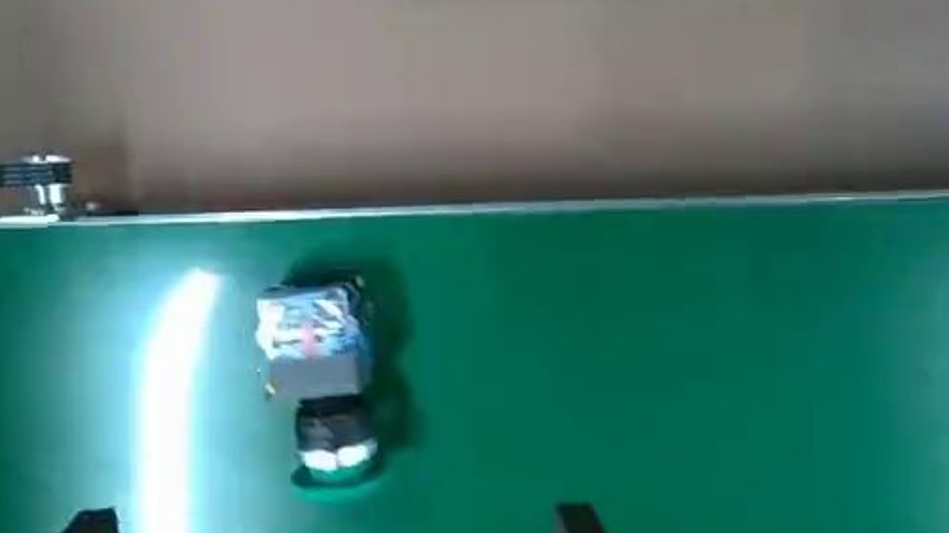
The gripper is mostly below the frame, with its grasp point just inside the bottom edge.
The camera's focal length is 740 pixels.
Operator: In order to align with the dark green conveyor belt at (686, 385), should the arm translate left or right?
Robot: Right
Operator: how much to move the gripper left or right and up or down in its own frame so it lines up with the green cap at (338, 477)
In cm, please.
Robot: Left 0.9cm, down 4.4cm
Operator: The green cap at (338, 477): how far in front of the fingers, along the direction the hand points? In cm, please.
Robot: Approximately 11.8cm
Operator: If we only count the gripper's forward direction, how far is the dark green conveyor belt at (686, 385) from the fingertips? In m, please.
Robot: Approximately 0.112m
